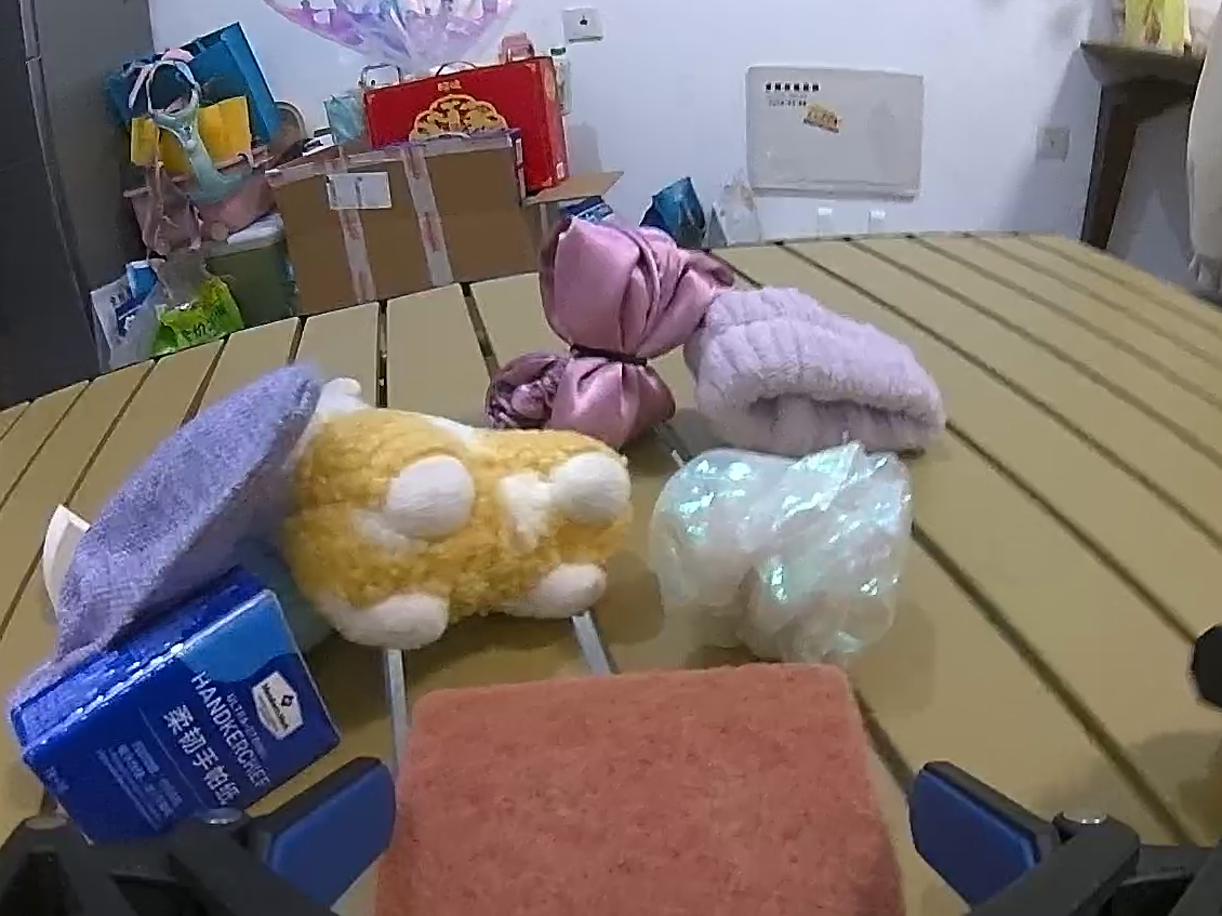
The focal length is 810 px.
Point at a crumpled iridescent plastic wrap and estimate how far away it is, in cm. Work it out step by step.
Position in the image: (784, 552)
Edge pixels: (647, 536), (905, 559)
Span in pixels = √((905 - 647)² + (559 - 536)²) = 259 px
True span ≈ 6.7 cm
Depth = focal length × true span / span in pixels = 810 × 6.7 / 259 = 21.0 cm
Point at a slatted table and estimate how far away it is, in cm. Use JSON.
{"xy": [1146, 454], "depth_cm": 31.3}
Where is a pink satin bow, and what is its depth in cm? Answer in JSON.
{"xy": [627, 335], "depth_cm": 28.8}
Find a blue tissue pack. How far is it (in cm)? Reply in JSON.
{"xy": [173, 725], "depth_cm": 15.9}
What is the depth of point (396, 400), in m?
0.39
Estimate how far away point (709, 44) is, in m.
1.64
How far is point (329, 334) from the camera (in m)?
0.48
